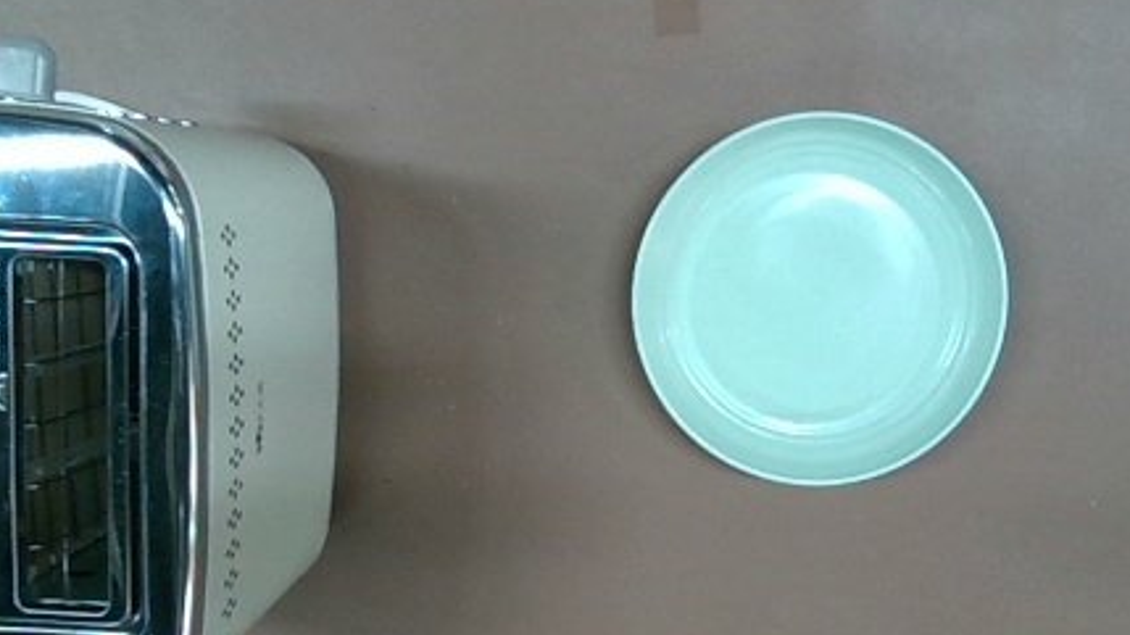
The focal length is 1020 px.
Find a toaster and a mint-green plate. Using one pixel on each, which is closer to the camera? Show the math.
Toaster: pixel (143, 262), depth ≈ 37.8 cm
Mint-green plate: pixel (820, 262), depth ≈ 55.3 cm
Compare the depths: 37.8 < 55.3
Closer to the camera: toaster
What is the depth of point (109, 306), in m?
0.379
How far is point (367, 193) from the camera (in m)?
0.555
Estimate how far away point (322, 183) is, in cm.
53.5
